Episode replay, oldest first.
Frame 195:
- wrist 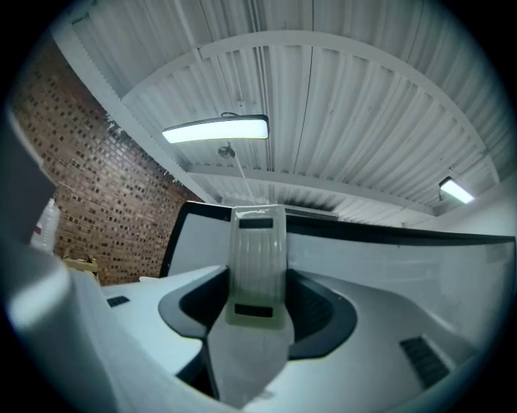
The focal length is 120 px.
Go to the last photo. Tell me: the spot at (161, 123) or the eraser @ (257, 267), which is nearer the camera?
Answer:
the eraser @ (257, 267)
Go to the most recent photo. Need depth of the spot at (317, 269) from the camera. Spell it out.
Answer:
eleven centimetres
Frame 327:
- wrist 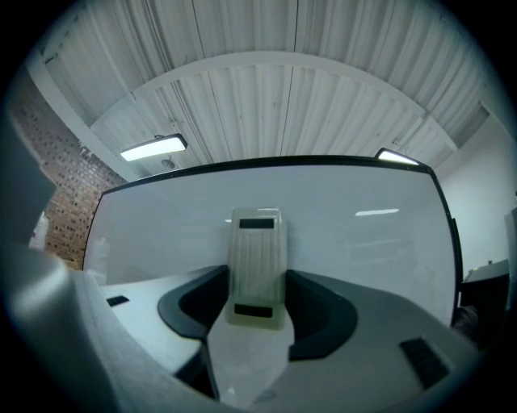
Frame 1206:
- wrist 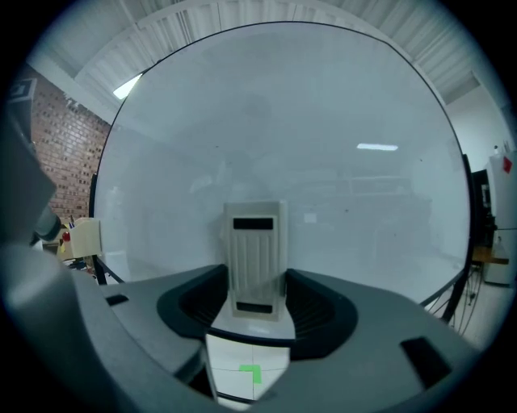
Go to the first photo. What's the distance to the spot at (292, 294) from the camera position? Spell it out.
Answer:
eight centimetres
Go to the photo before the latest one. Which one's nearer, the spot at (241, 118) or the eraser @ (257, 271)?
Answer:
the eraser @ (257, 271)
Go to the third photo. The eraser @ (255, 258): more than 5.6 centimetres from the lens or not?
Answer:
yes
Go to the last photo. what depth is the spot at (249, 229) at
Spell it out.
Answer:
nine centimetres
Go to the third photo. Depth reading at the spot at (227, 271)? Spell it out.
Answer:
nine centimetres
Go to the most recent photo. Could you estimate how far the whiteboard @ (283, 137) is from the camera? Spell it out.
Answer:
fourteen centimetres
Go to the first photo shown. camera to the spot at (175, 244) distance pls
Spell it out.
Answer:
seventeen centimetres
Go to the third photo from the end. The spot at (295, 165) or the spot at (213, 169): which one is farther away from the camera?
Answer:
the spot at (213, 169)
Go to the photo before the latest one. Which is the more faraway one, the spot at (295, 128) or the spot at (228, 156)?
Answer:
the spot at (228, 156)
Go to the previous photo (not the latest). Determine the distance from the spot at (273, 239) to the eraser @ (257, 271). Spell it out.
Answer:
three centimetres
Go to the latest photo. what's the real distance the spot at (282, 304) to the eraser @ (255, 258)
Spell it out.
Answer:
five centimetres
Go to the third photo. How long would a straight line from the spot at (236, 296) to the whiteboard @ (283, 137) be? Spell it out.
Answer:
seventeen centimetres
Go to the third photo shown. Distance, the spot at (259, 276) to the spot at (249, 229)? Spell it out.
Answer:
four centimetres
